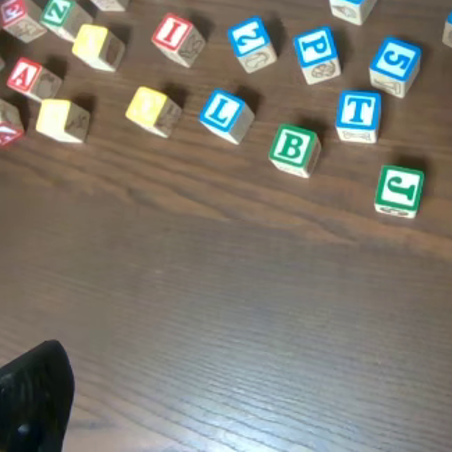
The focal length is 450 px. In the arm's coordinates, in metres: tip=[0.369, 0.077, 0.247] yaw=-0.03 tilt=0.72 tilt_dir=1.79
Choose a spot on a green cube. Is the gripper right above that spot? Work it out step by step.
Green cube: pixel (398, 192)
Spot straight below the gripper: (357, 333)
Error right in the image ≈ 0.034 m
Error up in the image ≈ 0.097 m
Image right, in the arm's axes = (cos(yaw), sin(yaw)) = (cos(-0.03), sin(-0.03)) = (1.000, -0.030)
Image up, in the arm's axes = (-sin(yaw), cos(yaw)) = (0.030, 1.000)
Move = error right × image right + error up × image up = 0.034 × (1.000, -0.030) + 0.097 × (0.030, 1.000) = (0.037, 0.096) m
Goal = tip + move = (0.369, 0.077) + (0.037, 0.096) = (0.406, 0.173) m
Length of the move = √(0.037² + 0.096²) = 0.103 m
Lined up (within 0.02 m)? 0.103 ≥ 0.02, so no
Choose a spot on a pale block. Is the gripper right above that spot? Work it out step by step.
Pale block: pixel (61, 124)
Spot straight below the gripper: (357, 333)
Error right in the image ≈ -0.250 m
Error up in the image ≈ 0.175 m
Image right, in the arm's axes = (cos(yaw), sin(yaw)) = (cos(-0.03), sin(-0.03)) = (1.000, -0.030)
Image up, in the arm's axes = (-sin(yaw), cos(yaw)) = (0.030, 1.000)
Move = error right × image right + error up × image up = -0.250 × (1.000, -0.030) + 0.175 × (0.030, 1.000) = (-0.245, 0.182) m
Goal = tip + move = (0.369, 0.077) + (-0.245, 0.182) = (0.124, 0.259) m
Length of the move = √((-0.245)² + 0.182²) = 0.305 m
Lined up (within 0.02 m)? 0.305 ≥ 0.02, so no
